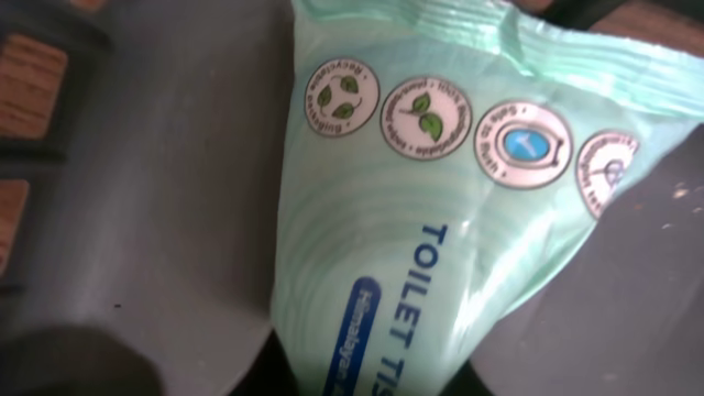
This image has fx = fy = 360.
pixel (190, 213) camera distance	4.1in
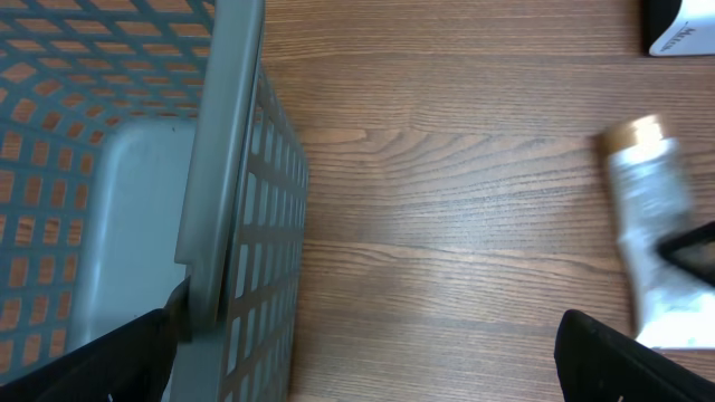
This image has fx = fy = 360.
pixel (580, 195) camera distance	14.3in
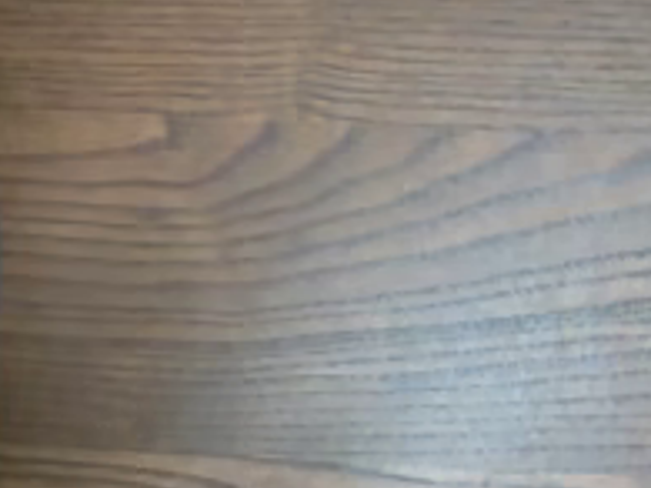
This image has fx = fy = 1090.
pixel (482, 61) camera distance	15.9in
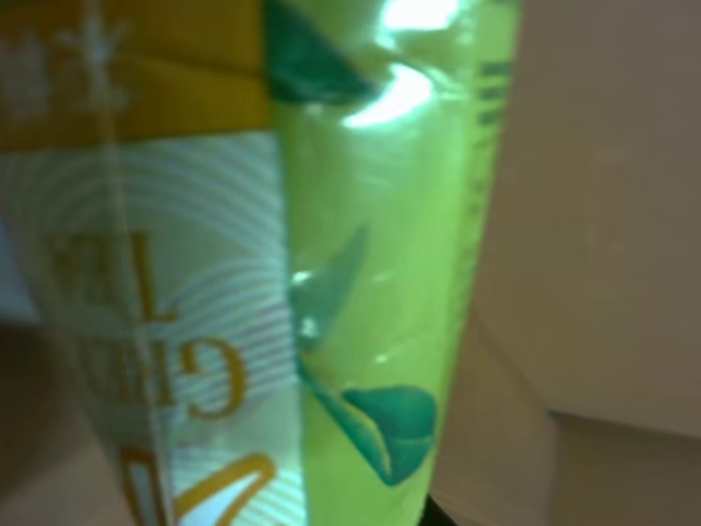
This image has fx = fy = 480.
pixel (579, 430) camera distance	28.0in
